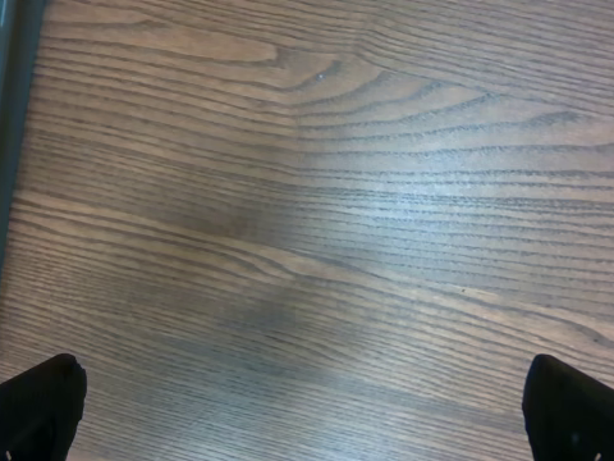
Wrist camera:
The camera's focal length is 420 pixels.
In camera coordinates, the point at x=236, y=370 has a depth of 26.3 centimeters.
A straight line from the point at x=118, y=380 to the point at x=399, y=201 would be 21.3 centimeters long.
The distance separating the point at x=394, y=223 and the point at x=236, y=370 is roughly 13.7 centimeters.
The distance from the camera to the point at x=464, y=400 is 26.2 centimeters.
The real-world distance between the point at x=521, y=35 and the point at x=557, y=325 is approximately 17.9 centimeters.
